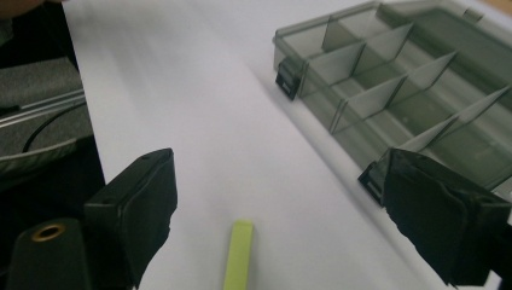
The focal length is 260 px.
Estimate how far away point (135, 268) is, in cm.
6.7
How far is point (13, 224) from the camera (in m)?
0.250
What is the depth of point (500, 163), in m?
0.208
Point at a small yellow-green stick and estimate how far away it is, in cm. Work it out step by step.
Pixel: (239, 256)
Endpoints: (228, 253), (249, 256)
Size in pixels = √((249 - 228)² + (256 - 253)²) = 21 px
Physical size ≈ 1.3 cm
Depth = focal length · physical size / size in pixels = 260 · 1.3 / 21 = 16.1 cm
